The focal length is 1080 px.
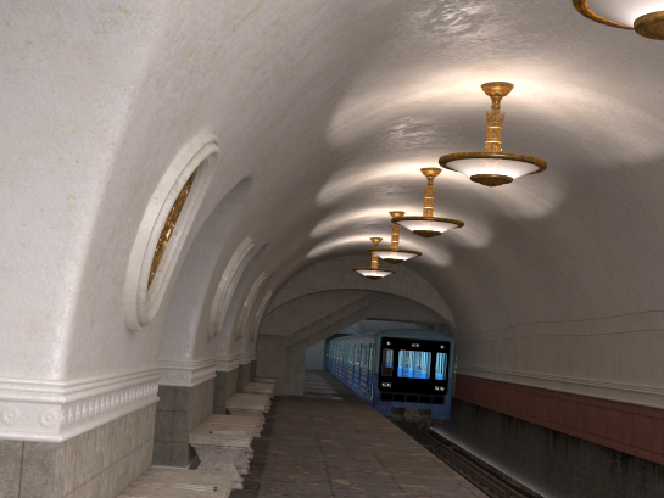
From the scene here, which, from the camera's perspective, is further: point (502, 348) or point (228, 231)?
point (502, 348)

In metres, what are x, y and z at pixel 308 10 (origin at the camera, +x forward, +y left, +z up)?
(6.01, 0.13, 1.31)

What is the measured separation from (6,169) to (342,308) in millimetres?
26487

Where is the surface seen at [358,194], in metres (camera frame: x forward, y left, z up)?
(16.75, -0.41, 0.84)

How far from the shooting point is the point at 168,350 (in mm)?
10544

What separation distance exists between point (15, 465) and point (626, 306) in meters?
11.2

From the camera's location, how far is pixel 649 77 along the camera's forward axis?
896cm

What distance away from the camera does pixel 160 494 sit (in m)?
6.38

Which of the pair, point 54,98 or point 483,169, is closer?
point 54,98

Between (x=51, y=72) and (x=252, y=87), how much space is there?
2.35m

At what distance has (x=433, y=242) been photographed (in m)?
23.0

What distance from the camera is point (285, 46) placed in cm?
636

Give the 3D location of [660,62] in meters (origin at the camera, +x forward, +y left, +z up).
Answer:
(8.57, -2.59, 1.46)

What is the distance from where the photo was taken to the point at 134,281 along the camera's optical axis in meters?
5.76

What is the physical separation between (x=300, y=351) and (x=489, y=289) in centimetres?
1002

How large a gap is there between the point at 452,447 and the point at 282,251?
11455 mm

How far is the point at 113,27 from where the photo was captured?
411cm

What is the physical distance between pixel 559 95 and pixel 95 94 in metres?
6.72

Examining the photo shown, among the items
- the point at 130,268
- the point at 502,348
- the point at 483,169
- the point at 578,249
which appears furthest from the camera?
the point at 502,348

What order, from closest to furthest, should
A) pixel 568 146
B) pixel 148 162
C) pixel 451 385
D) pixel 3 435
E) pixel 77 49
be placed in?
pixel 77 49 → pixel 3 435 → pixel 148 162 → pixel 568 146 → pixel 451 385

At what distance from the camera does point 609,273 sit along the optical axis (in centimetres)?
1452

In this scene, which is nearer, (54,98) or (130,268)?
(54,98)

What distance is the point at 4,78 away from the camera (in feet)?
14.1
